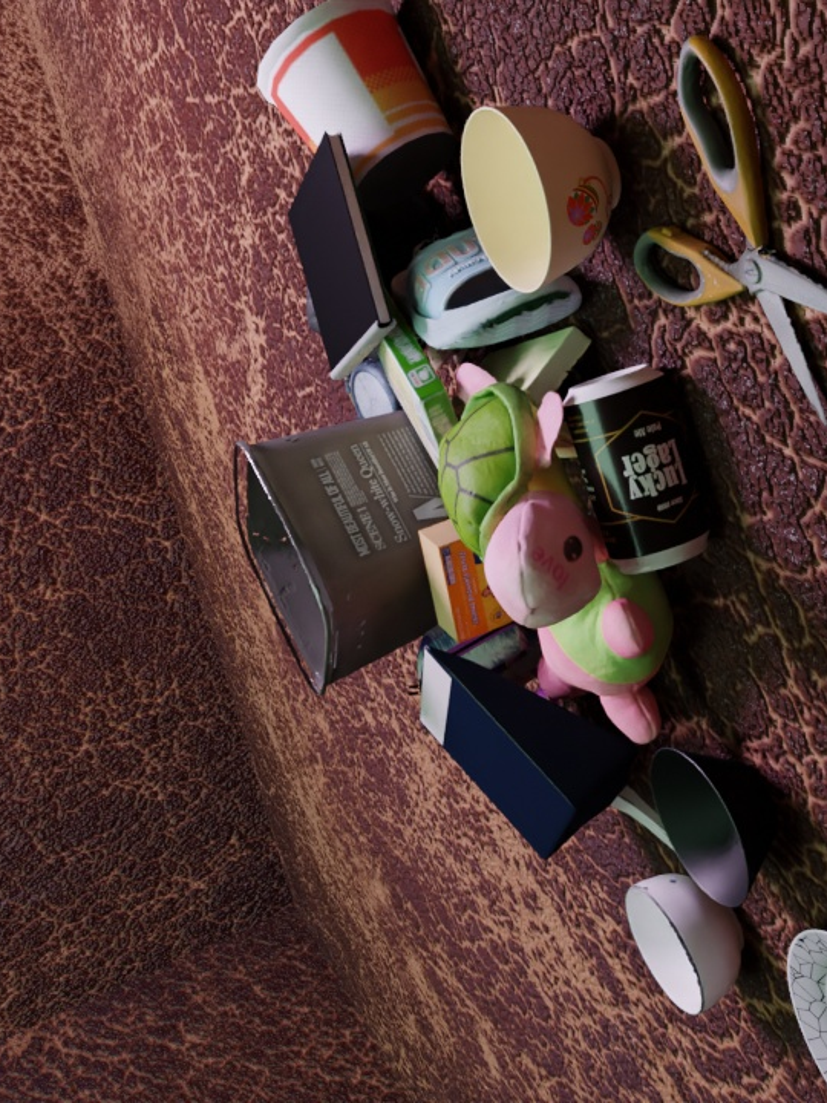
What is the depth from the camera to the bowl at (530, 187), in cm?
90.5
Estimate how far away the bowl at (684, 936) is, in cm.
115.5
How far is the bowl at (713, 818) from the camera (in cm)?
102.7
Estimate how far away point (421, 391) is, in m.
1.119
